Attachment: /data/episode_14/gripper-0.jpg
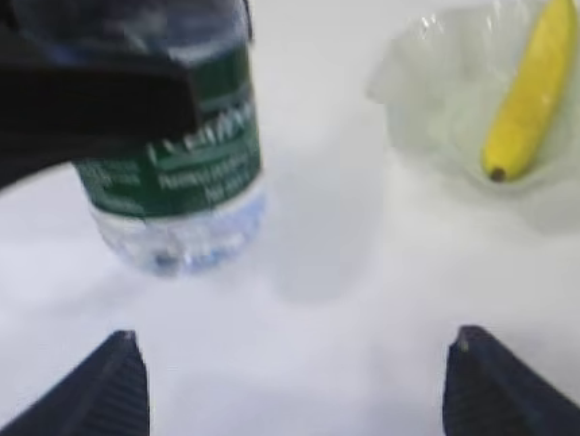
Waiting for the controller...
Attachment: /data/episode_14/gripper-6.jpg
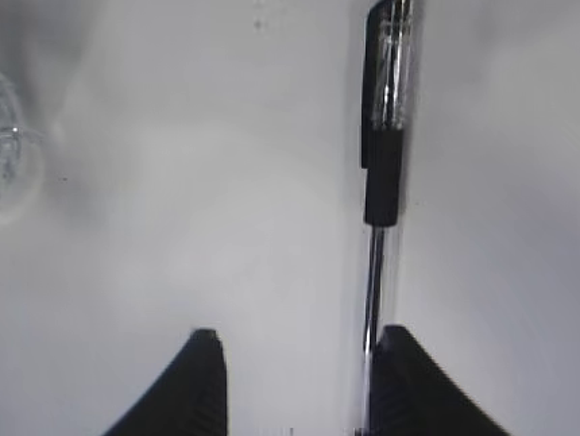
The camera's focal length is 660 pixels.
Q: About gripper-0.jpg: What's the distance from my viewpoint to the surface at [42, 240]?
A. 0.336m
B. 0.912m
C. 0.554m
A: C
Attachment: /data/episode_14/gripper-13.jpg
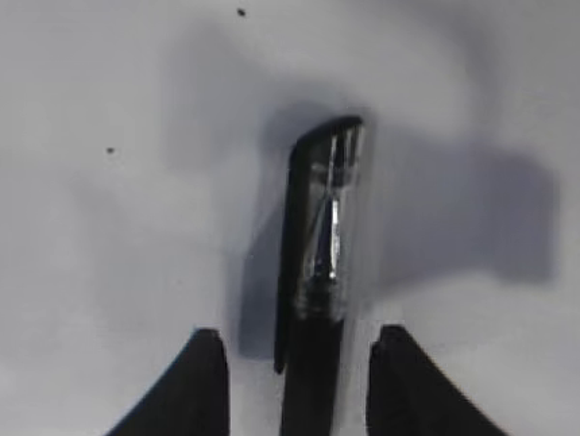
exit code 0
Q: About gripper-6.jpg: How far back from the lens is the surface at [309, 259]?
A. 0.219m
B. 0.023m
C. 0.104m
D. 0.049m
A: A
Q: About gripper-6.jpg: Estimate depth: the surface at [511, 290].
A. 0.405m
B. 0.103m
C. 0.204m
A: C
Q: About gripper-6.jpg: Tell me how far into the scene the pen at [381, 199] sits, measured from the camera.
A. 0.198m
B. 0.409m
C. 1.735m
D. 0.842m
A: A
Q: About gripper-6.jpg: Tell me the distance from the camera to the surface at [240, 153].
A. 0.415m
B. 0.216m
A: B
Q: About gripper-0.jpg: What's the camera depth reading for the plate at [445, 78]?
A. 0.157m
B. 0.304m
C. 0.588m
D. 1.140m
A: C
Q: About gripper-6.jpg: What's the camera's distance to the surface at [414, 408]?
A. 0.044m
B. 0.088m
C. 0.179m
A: B
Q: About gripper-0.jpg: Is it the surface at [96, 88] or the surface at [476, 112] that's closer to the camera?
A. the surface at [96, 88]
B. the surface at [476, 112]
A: A
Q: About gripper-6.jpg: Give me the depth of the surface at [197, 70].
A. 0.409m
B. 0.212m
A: B
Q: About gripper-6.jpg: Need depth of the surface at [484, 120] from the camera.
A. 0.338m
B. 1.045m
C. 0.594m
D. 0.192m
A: D
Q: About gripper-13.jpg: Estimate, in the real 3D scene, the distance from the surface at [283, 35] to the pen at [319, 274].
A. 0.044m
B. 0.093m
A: A
